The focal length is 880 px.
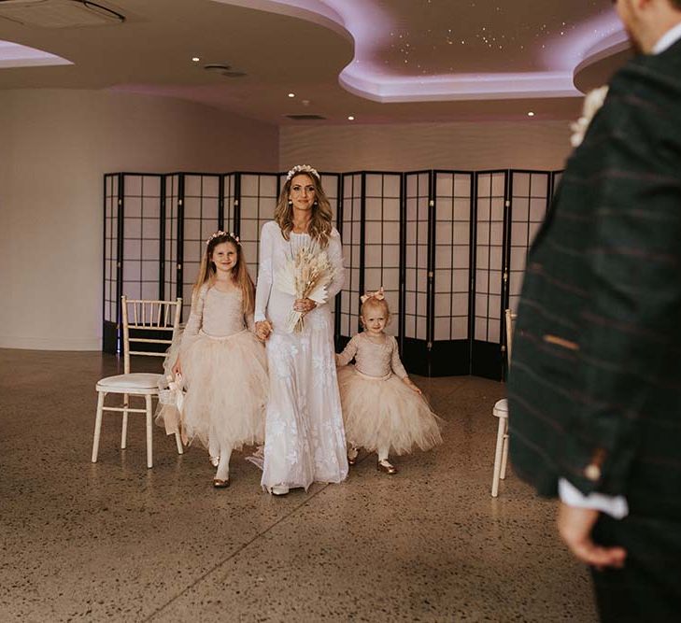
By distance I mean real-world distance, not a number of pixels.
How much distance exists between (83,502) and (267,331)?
3.89 ft

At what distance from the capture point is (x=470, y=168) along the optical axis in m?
12.1

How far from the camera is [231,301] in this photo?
4.68 meters

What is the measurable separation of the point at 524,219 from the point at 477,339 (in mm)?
1268

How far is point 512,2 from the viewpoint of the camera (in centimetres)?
650

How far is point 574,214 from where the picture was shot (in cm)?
116

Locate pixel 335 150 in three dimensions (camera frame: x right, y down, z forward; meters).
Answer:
(-0.07, -2.33, 12.79)

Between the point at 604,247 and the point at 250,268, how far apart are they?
9342 millimetres

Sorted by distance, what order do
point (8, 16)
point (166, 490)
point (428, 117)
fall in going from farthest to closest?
point (428, 117), point (8, 16), point (166, 490)

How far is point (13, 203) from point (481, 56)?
5.56 meters

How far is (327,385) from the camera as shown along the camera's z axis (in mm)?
4520

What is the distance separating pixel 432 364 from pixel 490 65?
3.13m

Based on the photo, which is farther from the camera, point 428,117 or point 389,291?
point 428,117

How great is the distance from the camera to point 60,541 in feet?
11.8

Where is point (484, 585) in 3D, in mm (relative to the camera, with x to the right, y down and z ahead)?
(523, 994, 3207)

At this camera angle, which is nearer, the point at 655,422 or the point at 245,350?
the point at 655,422

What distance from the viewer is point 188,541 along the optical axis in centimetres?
361

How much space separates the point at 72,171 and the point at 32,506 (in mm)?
6769

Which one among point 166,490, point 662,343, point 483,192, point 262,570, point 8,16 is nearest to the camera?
point 662,343

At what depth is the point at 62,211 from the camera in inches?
400

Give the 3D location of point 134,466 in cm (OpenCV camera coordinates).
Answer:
(-113, 85, 483)

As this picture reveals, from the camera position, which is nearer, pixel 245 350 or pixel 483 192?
pixel 245 350

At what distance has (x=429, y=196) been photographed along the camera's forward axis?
8.77 meters
